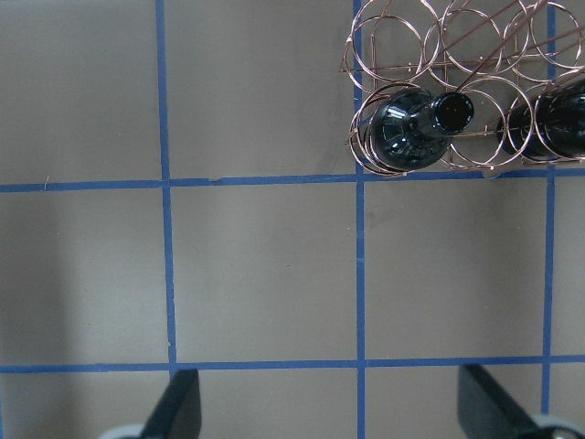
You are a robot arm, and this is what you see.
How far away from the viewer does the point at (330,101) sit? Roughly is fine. 21 in
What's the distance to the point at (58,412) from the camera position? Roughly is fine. 22 in
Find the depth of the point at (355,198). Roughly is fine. 21 in
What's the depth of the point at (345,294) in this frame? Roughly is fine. 21 in
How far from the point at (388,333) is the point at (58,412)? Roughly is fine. 18 in
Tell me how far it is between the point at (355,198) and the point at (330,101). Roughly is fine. 5 in
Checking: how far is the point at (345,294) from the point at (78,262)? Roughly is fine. 14 in
